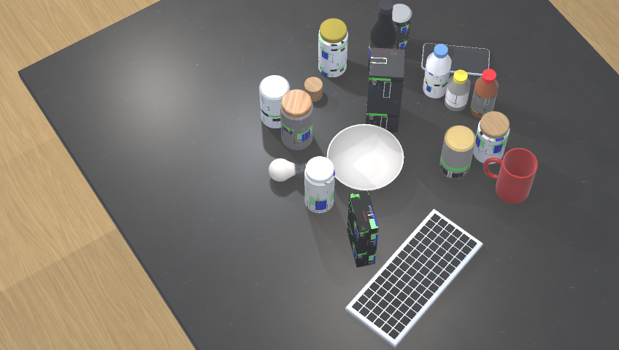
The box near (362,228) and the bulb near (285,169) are 0.3 m apart.
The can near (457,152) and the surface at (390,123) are 0.2 m apart.
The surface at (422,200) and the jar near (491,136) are 0.2 m apart.
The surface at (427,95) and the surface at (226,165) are 0.5 m apart.
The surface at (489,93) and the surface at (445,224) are 0.3 m apart.
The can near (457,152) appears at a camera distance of 2.6 m.
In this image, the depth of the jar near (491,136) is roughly 2.6 m.
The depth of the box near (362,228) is 2.4 m.
